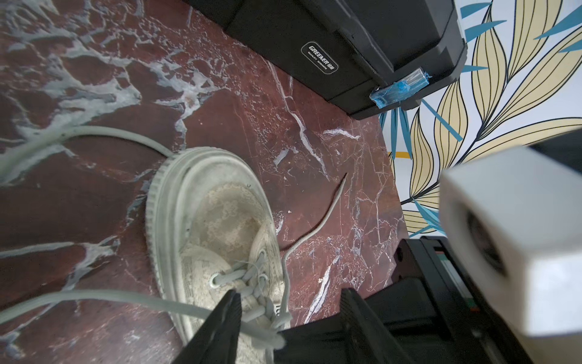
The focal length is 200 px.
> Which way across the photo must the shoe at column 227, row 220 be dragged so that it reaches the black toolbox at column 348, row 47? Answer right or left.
right
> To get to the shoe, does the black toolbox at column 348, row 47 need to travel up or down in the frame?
down
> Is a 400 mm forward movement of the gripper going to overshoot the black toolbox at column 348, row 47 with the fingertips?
Yes.
